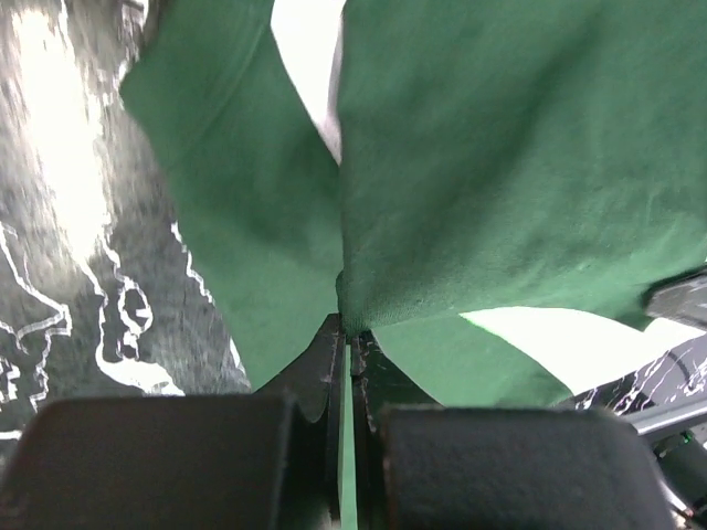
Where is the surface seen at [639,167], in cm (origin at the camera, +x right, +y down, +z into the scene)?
(12.8, -4.6, 19.3)

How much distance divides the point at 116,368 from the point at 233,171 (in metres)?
0.104

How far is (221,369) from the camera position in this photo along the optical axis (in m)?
0.208

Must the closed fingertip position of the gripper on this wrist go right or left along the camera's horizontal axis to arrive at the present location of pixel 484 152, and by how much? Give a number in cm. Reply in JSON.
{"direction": "right", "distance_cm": 5.6}

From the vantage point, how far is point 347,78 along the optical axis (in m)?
0.149

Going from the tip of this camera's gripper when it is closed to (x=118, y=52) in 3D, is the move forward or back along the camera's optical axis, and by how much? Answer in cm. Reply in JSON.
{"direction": "back", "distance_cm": 2.4}

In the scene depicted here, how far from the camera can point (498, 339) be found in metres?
0.274

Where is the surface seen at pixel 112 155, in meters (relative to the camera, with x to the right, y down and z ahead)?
(-0.079, -0.037, 0.140)

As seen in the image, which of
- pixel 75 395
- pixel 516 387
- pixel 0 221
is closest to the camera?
pixel 0 221

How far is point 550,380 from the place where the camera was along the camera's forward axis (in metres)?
0.317

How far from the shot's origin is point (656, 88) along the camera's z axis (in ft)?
0.616

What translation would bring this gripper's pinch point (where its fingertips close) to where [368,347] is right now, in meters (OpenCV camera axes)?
(0.005, 0.001, -0.039)

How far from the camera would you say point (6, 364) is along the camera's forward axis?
0.167 metres

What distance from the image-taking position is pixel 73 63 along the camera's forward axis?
4.84 inches

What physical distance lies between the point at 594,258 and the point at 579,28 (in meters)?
0.095

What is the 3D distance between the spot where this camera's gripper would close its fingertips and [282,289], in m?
0.055

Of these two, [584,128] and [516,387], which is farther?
[516,387]

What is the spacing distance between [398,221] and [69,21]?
0.122 metres

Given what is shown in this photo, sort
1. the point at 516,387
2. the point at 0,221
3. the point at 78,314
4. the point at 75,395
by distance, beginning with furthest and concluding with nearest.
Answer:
the point at 516,387 > the point at 75,395 > the point at 78,314 > the point at 0,221

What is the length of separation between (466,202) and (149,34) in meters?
0.127

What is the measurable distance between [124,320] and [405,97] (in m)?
0.143

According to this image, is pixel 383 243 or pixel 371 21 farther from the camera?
pixel 383 243

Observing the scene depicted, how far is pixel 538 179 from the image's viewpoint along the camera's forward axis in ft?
0.589

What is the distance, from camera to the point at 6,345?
0.533 ft

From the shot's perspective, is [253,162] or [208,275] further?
[208,275]

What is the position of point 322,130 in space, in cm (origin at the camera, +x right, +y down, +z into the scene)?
(-1.2, -5.0, 15.7)

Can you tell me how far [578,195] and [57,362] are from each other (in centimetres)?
23.0
